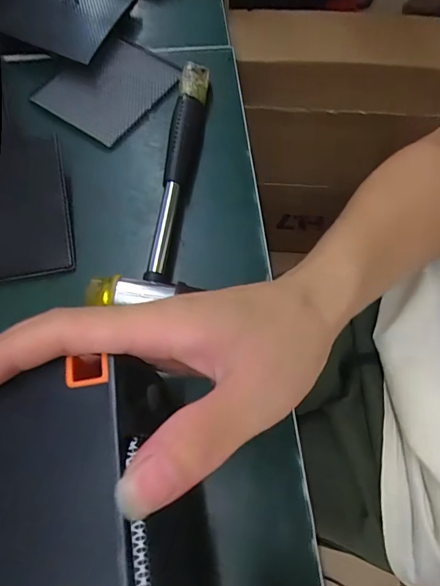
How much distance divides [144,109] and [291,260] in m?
0.591

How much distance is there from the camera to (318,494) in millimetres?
405

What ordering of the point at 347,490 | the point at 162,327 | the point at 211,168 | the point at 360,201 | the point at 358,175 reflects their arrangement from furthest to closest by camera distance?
the point at 358,175, the point at 347,490, the point at 211,168, the point at 360,201, the point at 162,327

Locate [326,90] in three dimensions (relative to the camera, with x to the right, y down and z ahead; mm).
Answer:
(222, -421, 861)

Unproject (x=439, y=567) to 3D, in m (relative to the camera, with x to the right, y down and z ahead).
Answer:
(0.203, 0.254, 0.383)

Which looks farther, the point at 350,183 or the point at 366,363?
the point at 350,183

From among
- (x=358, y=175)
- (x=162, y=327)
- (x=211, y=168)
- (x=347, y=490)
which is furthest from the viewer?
(x=358, y=175)

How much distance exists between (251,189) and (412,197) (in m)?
0.123

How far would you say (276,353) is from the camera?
0.562ft

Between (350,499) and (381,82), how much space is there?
2.581 feet

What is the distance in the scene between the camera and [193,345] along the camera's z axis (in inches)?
6.55

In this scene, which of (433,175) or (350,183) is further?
(350,183)

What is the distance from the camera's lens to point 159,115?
0.371 metres

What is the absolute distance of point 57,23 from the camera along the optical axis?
0.497m

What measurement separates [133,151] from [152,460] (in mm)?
288

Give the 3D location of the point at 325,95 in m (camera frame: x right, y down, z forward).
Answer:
(0.221, -0.417, 0.873)

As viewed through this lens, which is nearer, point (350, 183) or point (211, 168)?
point (211, 168)

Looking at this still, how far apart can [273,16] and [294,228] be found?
42.3cm

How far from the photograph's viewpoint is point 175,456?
0.140 meters

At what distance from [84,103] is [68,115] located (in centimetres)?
2.1

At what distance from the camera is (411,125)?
57.0 centimetres

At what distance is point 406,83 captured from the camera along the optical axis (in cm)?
84.0

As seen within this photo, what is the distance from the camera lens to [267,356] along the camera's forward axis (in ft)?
0.553
